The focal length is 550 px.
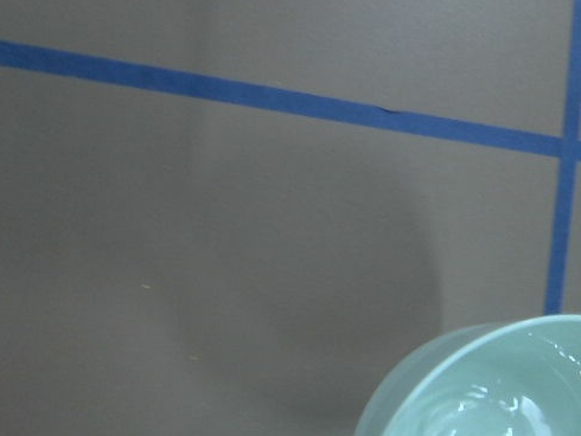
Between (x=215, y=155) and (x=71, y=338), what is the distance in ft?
0.32

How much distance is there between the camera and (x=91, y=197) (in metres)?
0.24

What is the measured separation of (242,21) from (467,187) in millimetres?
129

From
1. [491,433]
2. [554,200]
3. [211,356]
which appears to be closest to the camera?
[491,433]

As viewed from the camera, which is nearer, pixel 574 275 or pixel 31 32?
pixel 31 32

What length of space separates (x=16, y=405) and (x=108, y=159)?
0.361 feet

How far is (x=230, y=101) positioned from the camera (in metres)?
0.24

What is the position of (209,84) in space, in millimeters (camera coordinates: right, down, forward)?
(-35, -58, 242)

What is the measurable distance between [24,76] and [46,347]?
11.3 centimetres

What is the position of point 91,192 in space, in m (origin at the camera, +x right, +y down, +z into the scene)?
(-0.083, -0.011, 0.236)

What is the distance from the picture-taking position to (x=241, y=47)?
244 millimetres

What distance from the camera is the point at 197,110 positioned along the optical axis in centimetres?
24.2

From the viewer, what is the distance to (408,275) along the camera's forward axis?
258mm

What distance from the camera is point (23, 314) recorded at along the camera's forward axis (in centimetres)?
23.3

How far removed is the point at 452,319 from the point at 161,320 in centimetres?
13.6

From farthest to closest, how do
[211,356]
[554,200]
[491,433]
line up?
[554,200], [211,356], [491,433]

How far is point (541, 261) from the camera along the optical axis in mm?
269

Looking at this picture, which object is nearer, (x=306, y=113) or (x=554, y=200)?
(x=306, y=113)

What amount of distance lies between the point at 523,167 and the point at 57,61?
0.711 ft

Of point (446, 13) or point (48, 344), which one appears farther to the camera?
point (446, 13)

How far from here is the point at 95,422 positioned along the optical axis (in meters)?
0.24

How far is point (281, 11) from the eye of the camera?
24.7 centimetres

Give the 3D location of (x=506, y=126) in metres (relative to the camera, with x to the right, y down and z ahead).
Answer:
(0.105, -0.045, 0.264)
